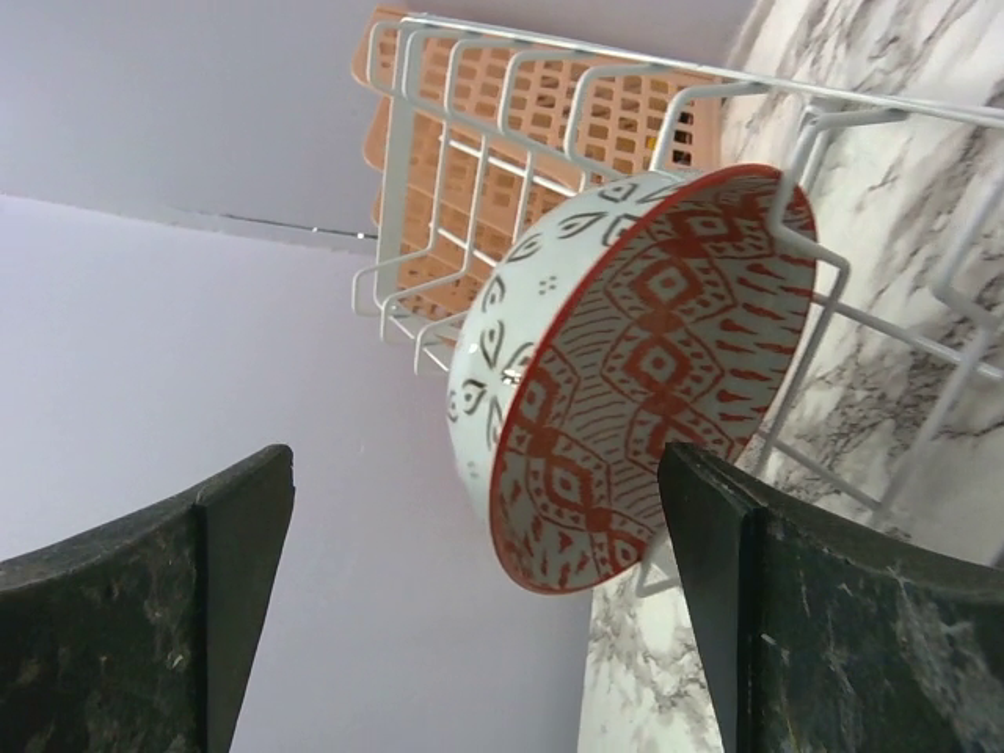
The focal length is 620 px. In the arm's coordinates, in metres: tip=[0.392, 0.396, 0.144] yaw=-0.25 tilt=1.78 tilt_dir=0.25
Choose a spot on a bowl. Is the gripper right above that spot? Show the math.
Bowl: at (636, 325)
Where the gripper would land: (991, 572)
Gap right in the image ≈ 0.037 m (as if seen from straight overhead; perspective puts the point's pixel left of the landing spot)
Gap up in the image ≈ -0.010 m (as if seen from straight overhead; perspective puts the point's pixel above the landing spot)
Image right, in the arm's axes = (cos(yaw), sin(yaw)) = (cos(-0.25), sin(-0.25)) = (0.969, -0.247)
Image up, in the arm's axes = (-sin(yaw), cos(yaw)) = (0.247, 0.969)
Move = gap right × image right + gap up × image up = 0.037 × (0.969, -0.247) + (-0.010) × (0.247, 0.969) = (0.033, -0.019) m
Goal = tip + move = (0.392, 0.396) + (0.033, -0.019) = (0.425, 0.377) m
Distance to move = √(0.033² + (-0.019)²) = 0.038 m
Lined up (within 0.02 m)? 0.038 ≥ 0.02, so no
